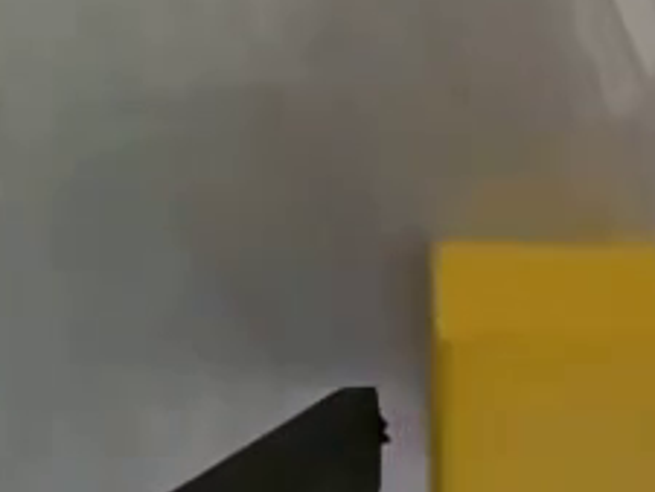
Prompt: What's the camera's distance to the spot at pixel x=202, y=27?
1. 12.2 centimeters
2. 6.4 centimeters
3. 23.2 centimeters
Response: 1. 12.2 centimeters

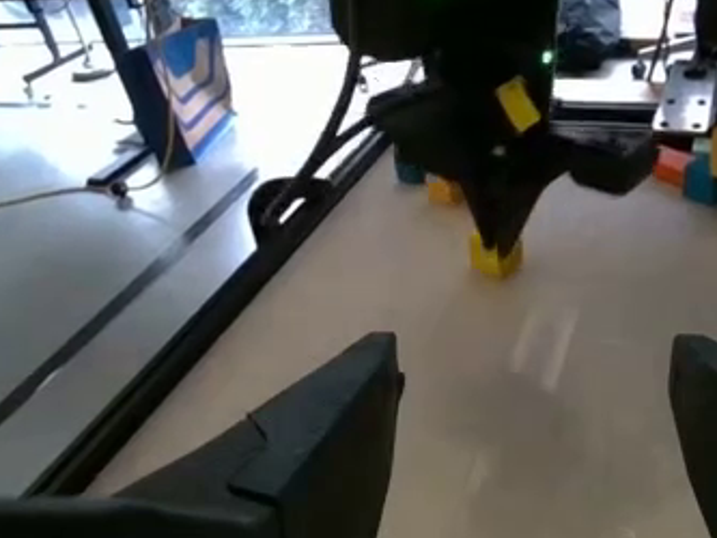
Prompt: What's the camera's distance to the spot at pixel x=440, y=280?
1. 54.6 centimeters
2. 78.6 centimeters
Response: 1. 54.6 centimeters

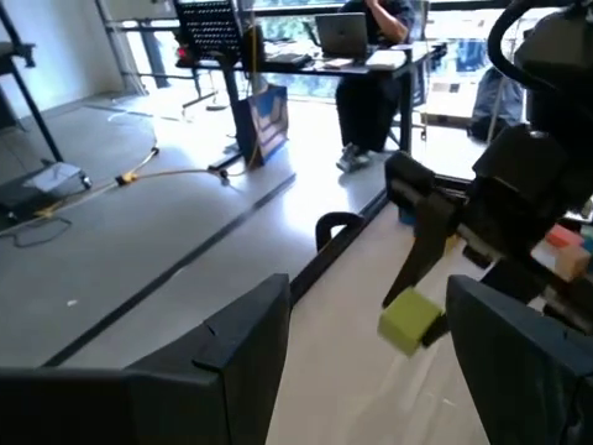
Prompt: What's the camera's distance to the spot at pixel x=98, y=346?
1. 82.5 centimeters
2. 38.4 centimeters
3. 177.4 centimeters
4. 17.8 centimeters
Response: 3. 177.4 centimeters

